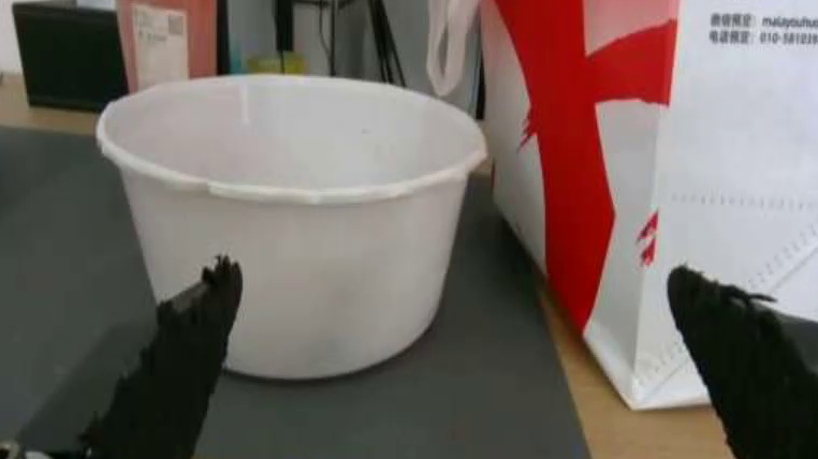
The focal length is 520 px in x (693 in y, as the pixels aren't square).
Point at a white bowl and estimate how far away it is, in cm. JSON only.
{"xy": [350, 165], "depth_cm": 43.6}
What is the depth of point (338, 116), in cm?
43.3
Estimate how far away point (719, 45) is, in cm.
26.0
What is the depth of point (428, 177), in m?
0.26
